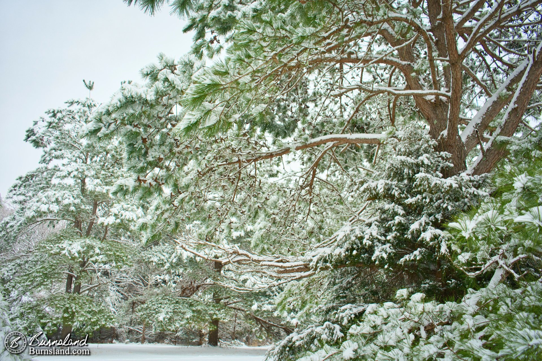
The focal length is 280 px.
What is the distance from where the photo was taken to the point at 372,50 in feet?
14.0

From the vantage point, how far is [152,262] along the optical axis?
35.3 ft

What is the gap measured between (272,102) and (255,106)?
46cm

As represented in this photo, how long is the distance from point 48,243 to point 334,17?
31.5 ft

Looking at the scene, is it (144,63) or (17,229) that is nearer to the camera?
(144,63)

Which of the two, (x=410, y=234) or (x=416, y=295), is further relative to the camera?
(x=410, y=234)

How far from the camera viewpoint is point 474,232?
1.29 metres

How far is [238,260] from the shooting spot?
327 centimetres

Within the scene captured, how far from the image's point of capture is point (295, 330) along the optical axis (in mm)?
3264

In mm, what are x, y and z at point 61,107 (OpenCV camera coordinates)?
(-6692, -2345, 9055)

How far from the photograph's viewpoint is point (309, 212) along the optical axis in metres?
4.06

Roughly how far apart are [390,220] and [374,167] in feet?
5.29

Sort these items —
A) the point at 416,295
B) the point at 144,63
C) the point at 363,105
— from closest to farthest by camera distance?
the point at 416,295 → the point at 144,63 → the point at 363,105

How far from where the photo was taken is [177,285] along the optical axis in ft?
37.6

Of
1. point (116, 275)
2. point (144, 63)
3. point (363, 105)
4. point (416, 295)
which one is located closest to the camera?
point (416, 295)

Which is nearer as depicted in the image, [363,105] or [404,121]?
[404,121]

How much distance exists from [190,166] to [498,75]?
5.51m

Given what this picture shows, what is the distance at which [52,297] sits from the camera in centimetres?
762

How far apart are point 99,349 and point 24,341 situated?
857 centimetres

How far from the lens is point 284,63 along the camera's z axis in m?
2.41

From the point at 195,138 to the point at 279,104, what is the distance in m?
1.93

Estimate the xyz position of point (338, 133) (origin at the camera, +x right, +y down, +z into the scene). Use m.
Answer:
(1.05, -0.73, 4.43)

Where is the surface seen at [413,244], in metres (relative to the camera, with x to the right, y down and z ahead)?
(1.28, 0.58, 2.55)
